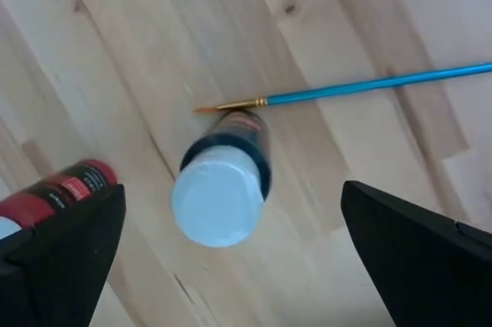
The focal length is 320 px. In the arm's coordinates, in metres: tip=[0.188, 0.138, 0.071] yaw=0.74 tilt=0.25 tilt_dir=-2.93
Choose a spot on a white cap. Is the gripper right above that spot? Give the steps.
White cap: at (218, 197)
Where the gripper would land: (242, 198)
Gap right in the picture ≈ -0.005 m
Gap up in the picture ≈ 0.008 m
Picture right, in the arm's axes = (cos(yaw), sin(yaw)) = (cos(0.74), sin(0.74)) = (0.738, 0.674)
Picture up, in the arm's axes = (-sin(yaw), cos(yaw)) = (-0.674, 0.738)
Move = gap right * picture right + gap up * picture up = -0.005 * (0.738, 0.674) + 0.008 * (-0.674, 0.738) = (-0.009, 0.003) m
Target = tip + move = (0.188, 0.138) + (-0.009, 0.003) = (0.179, 0.141) m
Length of the move = sqrt((-0.009)^2 + 0.003^2) = 0.009 m
Lined up (within 0.02 m)? 0.009 < 0.02, so yes
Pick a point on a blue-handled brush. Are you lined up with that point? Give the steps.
Blue-handled brush: at (342, 89)
Where the gripper would land: (242, 198)
Gap right in the picture ≈ 0.042 m
Gap up in the picture ≈ 0.032 m
Picture right, in the arm's axes = (cos(yaw), sin(yaw)) = (cos(0.74), sin(0.74)) = (0.738, 0.674)
Picture up, in the arm's axes = (-sin(yaw), cos(yaw)) = (-0.674, 0.738)
Move = gap right * picture right + gap up * picture up = 0.042 * (0.738, 0.674) + 0.032 * (-0.674, 0.738) = (0.009, 0.052) m
Target = tip + move = (0.188, 0.138) + (0.009, 0.052) = (0.197, 0.190) m
Length of the move = sqrt(0.009^2 + 0.052^2) = 0.053 m
Lined up (within 0.02 m)? 0.053 >= 0.02, so no
